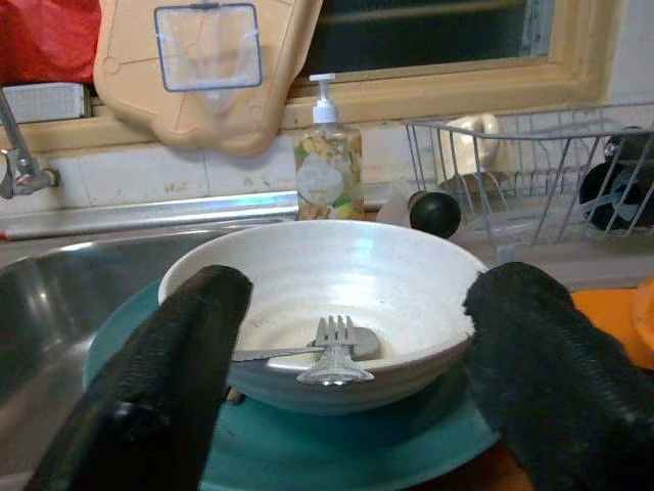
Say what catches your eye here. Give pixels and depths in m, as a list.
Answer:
- fork [333, 347]: 0.232 m

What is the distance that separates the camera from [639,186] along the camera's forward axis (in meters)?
0.364

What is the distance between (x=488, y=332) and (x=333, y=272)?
0.626ft

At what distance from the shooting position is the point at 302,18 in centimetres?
55.4

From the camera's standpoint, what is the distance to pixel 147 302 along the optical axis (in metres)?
0.270

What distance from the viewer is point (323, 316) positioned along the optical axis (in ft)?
0.862

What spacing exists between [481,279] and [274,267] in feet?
0.627

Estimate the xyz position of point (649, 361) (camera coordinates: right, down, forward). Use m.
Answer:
(0.177, 0.066, 0.225)

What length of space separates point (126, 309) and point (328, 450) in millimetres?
156

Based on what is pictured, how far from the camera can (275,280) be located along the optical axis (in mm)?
271

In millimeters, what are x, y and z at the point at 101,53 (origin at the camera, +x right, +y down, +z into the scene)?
(-304, -254, 556)

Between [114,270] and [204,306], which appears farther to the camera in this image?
[114,270]

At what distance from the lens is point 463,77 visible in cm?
60.7

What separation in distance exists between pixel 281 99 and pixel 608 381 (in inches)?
22.41

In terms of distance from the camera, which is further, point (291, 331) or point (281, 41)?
point (281, 41)

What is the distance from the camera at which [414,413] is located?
198mm

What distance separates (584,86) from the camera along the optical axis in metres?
0.575

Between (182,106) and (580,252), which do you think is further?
(182,106)
